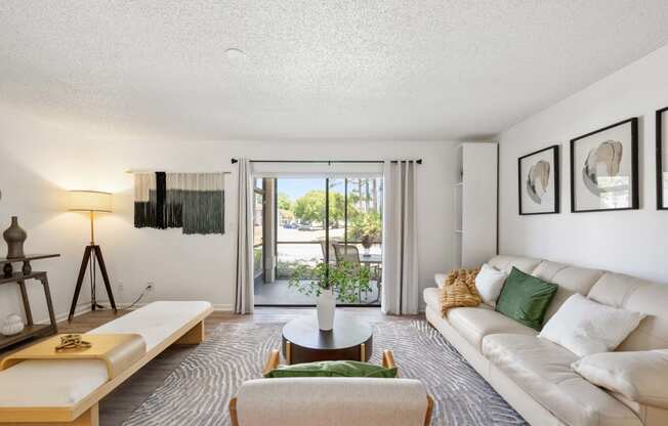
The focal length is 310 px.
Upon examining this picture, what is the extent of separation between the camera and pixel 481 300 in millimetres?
3113

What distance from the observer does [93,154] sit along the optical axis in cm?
441

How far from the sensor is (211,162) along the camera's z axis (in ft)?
14.6

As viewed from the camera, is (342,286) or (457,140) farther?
(457,140)

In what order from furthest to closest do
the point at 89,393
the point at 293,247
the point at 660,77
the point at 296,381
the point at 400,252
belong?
the point at 293,247 → the point at 400,252 → the point at 660,77 → the point at 89,393 → the point at 296,381

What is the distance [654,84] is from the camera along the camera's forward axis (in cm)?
211

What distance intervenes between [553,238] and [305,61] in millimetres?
2893

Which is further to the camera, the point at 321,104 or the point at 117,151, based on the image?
the point at 117,151

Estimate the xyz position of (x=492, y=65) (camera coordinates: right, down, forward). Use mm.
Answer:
(1167, -1091, 2268)

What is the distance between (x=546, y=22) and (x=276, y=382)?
2.31m

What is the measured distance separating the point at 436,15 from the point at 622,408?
213 cm

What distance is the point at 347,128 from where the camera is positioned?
384 cm

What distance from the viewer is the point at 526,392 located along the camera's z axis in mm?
1850

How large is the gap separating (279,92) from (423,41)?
4.35 feet

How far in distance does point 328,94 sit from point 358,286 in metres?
1.82

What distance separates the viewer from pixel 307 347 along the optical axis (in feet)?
7.20

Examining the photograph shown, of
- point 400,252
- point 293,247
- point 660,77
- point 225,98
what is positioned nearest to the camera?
point 660,77

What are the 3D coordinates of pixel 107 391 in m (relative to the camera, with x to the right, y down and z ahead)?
(-1.38, 1.09, 1.87)

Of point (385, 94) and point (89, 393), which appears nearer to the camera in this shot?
point (89, 393)

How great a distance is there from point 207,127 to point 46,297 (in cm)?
260

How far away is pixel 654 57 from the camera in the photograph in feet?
6.92

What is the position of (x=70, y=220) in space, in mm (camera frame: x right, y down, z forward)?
(-3523, 103, 4109)

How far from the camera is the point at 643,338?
1782mm
